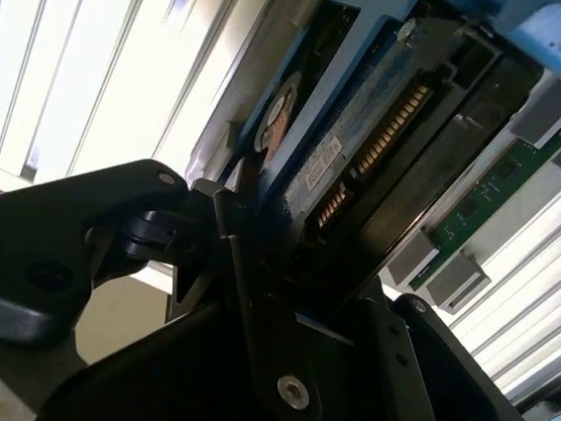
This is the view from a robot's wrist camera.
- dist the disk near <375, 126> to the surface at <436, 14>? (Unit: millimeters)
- 27 millimeters
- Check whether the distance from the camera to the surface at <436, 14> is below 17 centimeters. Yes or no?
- yes
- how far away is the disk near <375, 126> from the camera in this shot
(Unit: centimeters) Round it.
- 9 centimeters
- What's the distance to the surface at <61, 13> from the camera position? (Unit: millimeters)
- 196 millimeters
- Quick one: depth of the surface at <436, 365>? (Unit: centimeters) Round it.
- 10 centimeters
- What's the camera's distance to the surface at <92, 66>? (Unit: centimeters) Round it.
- 21 centimeters
